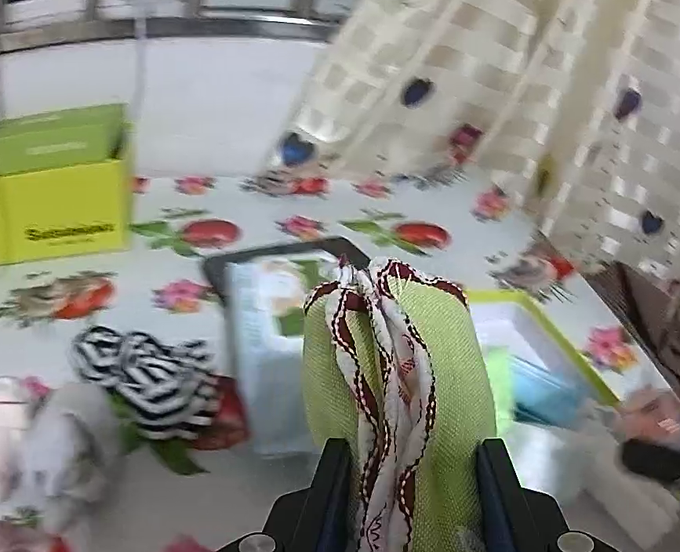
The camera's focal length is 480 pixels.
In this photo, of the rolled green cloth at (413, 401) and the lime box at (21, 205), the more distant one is the lime box.
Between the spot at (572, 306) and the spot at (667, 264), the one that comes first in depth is the spot at (572, 306).
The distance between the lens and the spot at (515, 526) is 7.5 cm.
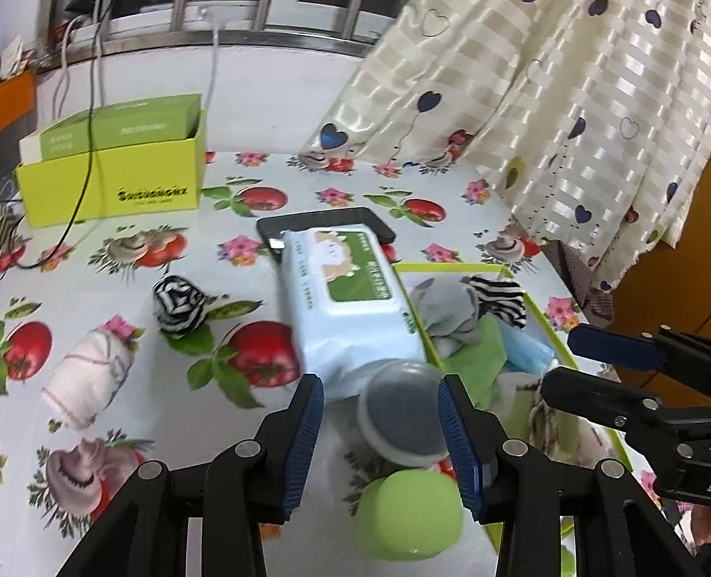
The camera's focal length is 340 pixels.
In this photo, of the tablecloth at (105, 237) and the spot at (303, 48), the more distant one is the spot at (303, 48).
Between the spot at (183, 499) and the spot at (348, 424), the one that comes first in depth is the spot at (183, 499).
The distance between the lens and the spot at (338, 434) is 22.8 cm.
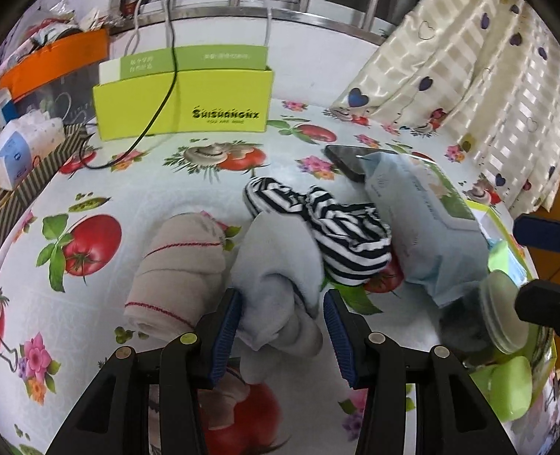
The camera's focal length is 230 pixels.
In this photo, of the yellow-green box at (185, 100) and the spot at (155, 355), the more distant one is the yellow-green box at (185, 100).
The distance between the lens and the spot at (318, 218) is 16.0 cm.
